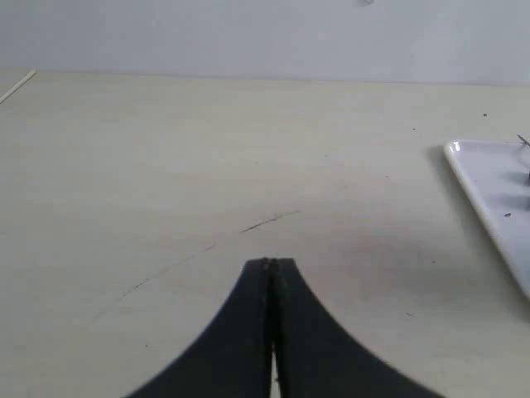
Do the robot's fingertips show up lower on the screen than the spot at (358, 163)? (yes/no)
Yes.
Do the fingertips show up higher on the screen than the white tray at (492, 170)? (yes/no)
No.
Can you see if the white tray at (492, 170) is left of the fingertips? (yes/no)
No.
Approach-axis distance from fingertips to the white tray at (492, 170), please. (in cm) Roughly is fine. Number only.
34
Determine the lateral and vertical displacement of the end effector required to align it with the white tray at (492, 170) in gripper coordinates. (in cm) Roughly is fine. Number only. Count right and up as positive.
[26, -8]
